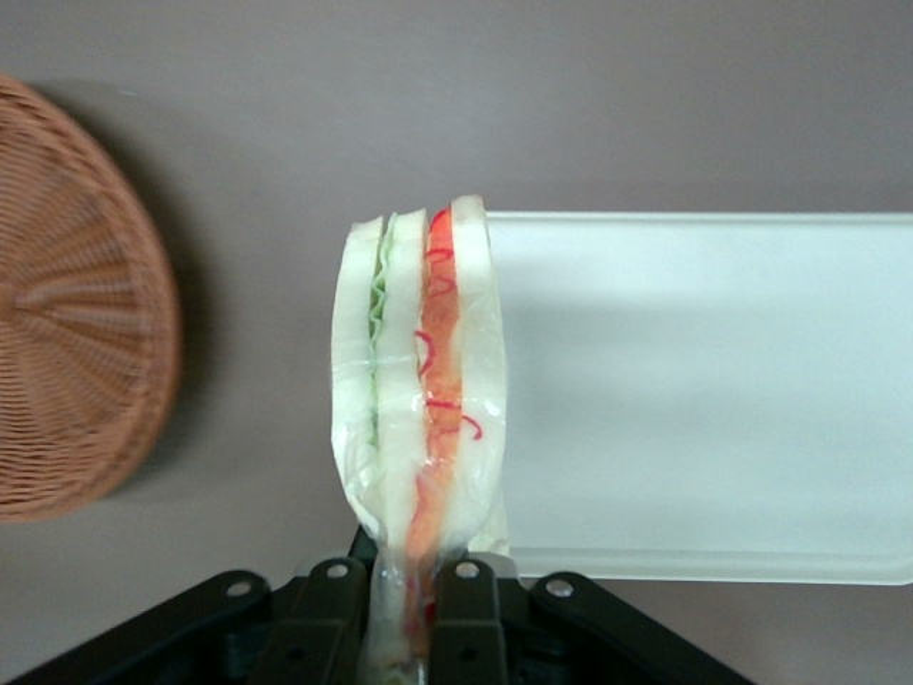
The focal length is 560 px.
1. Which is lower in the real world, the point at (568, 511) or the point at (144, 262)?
The point at (568, 511)
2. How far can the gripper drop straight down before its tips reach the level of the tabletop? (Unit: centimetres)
22.7 centimeters
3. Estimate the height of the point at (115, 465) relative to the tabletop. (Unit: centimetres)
5.5 centimeters
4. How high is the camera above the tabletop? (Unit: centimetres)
37.1 centimeters
